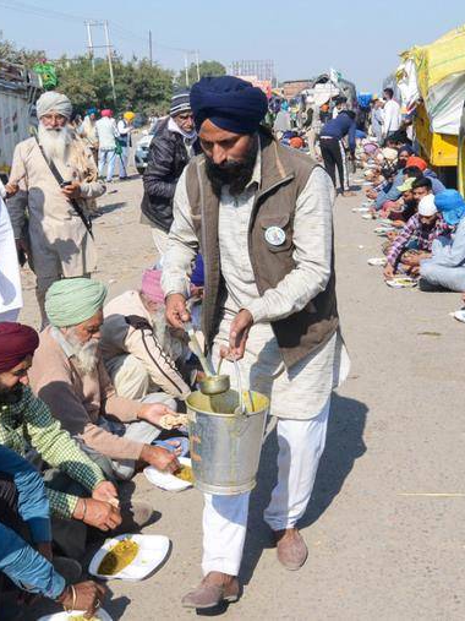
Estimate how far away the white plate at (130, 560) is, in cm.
349.0
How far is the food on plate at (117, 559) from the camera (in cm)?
349.8
